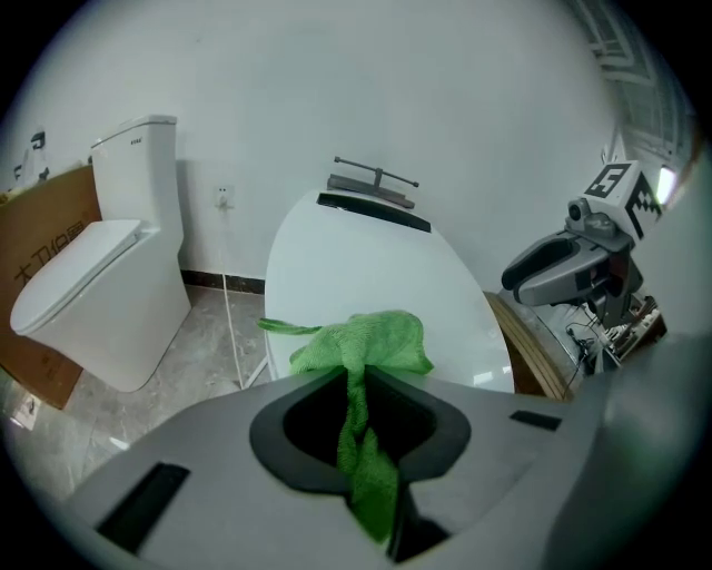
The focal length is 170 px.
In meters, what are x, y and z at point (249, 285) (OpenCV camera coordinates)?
(-0.508, 0.003, 0.728)

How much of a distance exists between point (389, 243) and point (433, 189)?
465 mm

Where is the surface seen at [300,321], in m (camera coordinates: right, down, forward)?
(-0.051, 0.034, 0.151)

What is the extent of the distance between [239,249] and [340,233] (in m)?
0.57

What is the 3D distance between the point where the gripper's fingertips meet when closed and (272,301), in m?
0.11

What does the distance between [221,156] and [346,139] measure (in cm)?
42.9

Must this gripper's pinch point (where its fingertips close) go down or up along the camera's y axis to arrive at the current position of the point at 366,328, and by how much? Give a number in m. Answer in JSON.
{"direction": "up", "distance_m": 0.022}

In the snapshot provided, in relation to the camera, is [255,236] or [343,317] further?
[255,236]

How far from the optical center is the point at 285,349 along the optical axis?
130 mm

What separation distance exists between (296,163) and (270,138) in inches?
4.74

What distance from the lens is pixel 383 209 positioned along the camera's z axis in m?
0.39

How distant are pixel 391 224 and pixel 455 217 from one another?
0.48 meters

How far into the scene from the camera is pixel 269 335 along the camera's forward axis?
0.460 feet

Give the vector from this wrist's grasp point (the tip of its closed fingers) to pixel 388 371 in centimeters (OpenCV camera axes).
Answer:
(1.3, 0.2, -1.0)

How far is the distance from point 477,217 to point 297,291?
859 mm

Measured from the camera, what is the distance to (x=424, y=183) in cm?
55.8

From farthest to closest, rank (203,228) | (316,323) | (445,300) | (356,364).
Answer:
(203,228), (445,300), (316,323), (356,364)

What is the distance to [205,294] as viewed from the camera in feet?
2.16

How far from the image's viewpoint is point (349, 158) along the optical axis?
0.49 m

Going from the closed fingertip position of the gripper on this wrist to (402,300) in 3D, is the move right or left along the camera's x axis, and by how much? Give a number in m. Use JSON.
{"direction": "right", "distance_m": 0.051}

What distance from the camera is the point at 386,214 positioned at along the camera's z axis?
38.7 cm

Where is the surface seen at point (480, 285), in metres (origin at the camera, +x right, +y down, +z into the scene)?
(0.793, 0.005, 0.934)

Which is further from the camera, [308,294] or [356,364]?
[308,294]

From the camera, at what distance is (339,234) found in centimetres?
28.1

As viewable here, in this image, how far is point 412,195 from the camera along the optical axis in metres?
0.58

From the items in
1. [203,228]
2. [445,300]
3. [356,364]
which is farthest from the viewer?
[203,228]

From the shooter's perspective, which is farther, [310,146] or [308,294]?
[310,146]
